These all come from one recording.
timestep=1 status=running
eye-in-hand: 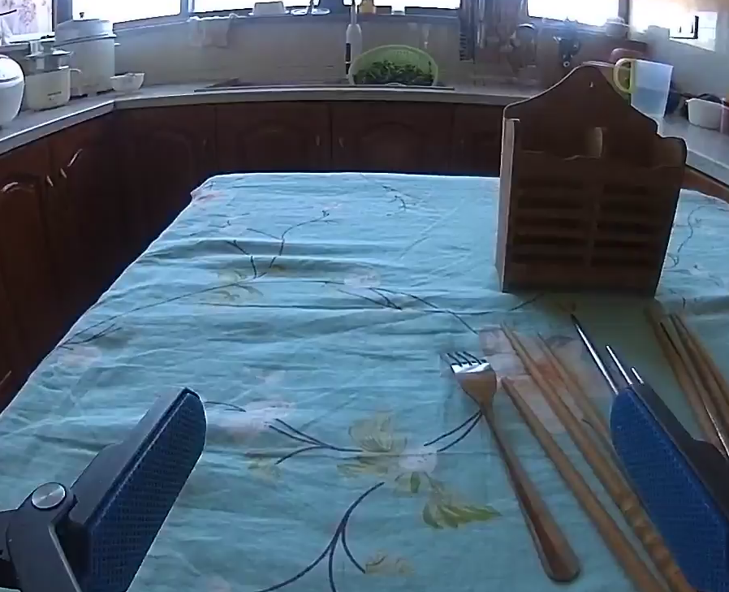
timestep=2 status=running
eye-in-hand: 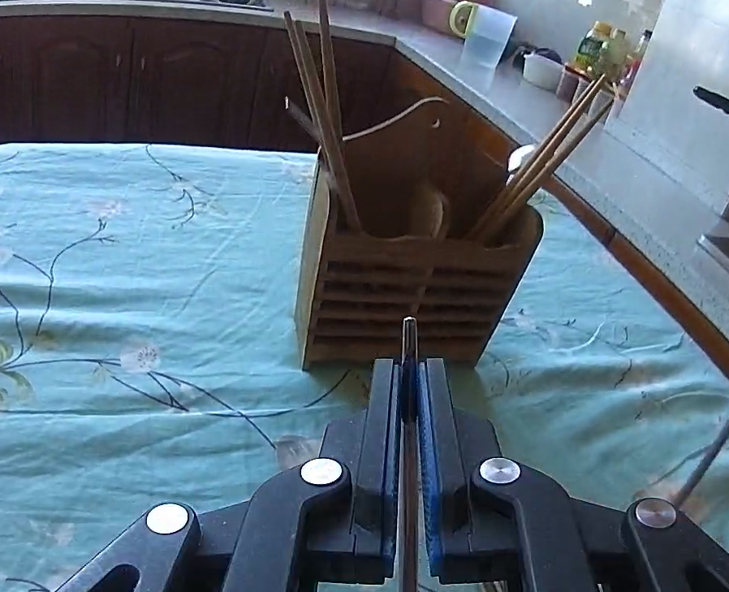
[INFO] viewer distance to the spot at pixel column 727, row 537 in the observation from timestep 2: 27.7 centimeters
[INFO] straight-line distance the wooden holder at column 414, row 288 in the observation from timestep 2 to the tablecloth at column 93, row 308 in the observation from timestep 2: 24.3 centimeters
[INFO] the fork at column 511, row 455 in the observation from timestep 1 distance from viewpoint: 24.6 centimeters
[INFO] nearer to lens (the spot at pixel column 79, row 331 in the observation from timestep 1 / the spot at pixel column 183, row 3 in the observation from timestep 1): the spot at pixel column 79, row 331 in the observation from timestep 1
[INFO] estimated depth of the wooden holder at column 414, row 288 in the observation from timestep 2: 33.3 centimeters
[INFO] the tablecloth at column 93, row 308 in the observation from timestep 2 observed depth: 34.7 centimeters
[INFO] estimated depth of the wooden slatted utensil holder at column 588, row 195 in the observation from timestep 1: 35.7 centimeters
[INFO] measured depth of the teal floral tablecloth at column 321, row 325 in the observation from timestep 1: 35.9 centimeters
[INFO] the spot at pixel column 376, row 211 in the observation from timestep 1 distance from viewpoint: 56.3 centimeters
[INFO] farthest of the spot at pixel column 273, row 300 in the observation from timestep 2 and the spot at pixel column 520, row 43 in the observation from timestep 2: the spot at pixel column 520, row 43 in the observation from timestep 2
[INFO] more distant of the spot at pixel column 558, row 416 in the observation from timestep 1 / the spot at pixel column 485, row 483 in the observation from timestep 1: the spot at pixel column 558, row 416 in the observation from timestep 1
